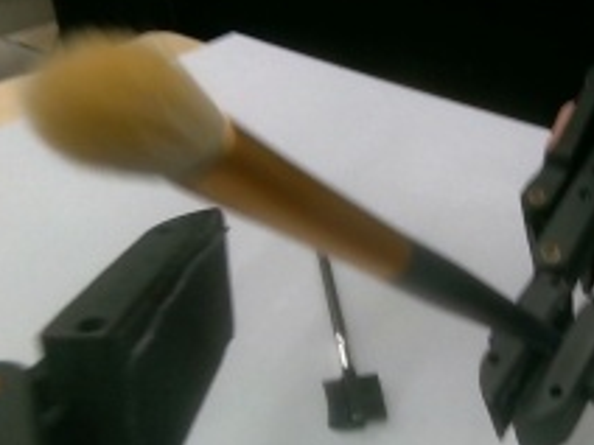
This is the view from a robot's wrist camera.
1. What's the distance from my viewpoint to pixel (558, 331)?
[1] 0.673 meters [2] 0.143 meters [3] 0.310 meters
[2] 0.143 meters
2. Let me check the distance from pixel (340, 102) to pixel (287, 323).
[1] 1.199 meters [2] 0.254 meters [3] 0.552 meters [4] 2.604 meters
[2] 0.254 meters
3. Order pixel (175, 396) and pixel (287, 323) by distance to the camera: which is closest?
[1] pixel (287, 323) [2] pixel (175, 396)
[2] pixel (175, 396)
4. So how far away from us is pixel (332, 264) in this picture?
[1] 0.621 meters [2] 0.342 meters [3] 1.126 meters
[2] 0.342 meters
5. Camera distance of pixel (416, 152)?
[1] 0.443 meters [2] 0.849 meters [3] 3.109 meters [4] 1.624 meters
[1] 0.443 meters
